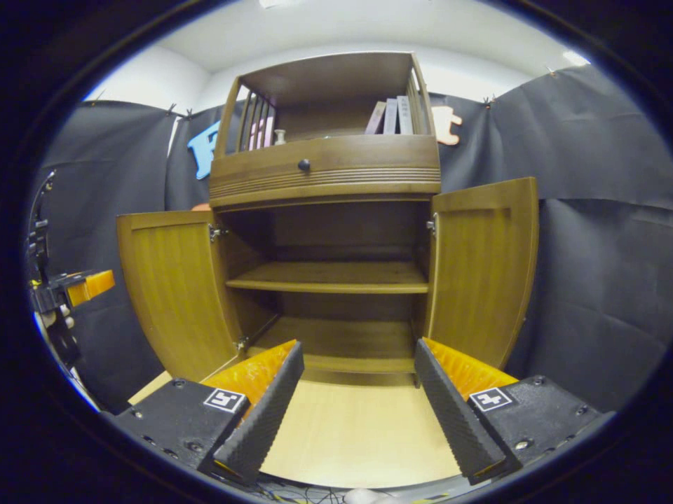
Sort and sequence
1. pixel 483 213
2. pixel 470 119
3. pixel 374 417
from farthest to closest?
pixel 470 119 → pixel 374 417 → pixel 483 213

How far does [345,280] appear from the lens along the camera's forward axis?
0.557m

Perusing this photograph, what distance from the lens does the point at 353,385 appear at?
567 mm

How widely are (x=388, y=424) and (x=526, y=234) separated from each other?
22.18 inches

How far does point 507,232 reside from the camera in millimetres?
198

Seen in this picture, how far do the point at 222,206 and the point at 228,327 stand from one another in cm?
37.7

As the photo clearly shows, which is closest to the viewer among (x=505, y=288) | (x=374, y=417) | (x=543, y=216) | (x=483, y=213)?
(x=505, y=288)

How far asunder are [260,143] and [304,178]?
0.444 metres

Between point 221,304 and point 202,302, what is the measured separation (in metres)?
0.064

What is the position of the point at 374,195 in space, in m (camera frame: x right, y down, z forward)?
(0.076, -0.132, 0.441)

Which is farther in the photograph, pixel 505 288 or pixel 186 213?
pixel 186 213

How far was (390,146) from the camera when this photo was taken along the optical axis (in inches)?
16.31

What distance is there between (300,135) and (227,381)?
0.949 meters

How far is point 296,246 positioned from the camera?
33.64 inches

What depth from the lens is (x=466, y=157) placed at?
0.877 m

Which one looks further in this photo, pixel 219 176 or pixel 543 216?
pixel 543 216

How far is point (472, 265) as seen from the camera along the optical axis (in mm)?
286

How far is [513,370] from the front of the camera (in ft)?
2.332

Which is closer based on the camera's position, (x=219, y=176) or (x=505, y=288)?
(x=505, y=288)

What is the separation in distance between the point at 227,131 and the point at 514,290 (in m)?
0.754

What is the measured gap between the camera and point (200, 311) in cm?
48.4

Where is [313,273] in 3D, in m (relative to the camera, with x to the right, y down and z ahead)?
(-0.067, 0.069, 0.631)

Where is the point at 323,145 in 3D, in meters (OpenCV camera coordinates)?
(-0.033, -0.266, 0.439)
